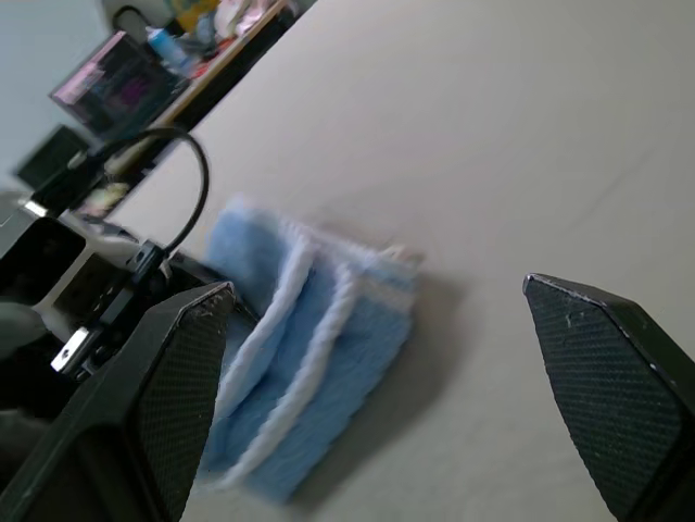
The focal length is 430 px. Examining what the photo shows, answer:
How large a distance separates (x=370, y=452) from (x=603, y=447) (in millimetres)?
115

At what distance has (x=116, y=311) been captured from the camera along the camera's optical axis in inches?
8.25

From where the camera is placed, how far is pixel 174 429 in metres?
0.067

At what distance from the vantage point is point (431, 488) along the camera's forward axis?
0.148m

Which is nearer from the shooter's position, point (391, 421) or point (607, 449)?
point (607, 449)

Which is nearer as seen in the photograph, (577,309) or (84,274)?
(577,309)

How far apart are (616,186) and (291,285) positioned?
135mm

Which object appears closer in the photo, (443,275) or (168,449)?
(168,449)

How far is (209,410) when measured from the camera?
0.084m

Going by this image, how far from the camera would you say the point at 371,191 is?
0.900ft

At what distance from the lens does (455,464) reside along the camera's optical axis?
14.7 cm

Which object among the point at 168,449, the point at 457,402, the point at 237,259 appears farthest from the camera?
the point at 237,259

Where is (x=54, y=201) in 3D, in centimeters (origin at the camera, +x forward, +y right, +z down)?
(19.1, -12.9, -2.6)

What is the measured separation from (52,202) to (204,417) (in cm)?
16.0

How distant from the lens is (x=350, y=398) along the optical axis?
6.74 inches

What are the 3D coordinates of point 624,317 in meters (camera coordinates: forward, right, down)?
(0.070, 0.047, 0.009)

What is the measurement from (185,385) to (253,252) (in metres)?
0.159

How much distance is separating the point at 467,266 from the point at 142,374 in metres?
0.156

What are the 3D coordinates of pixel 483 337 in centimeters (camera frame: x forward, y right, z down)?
(16.8, 5.6, 3.0)

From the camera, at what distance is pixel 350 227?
0.268 metres

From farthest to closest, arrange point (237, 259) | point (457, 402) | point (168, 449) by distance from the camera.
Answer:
1. point (237, 259)
2. point (457, 402)
3. point (168, 449)

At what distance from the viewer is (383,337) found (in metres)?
0.173

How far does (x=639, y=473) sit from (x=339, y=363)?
0.382ft
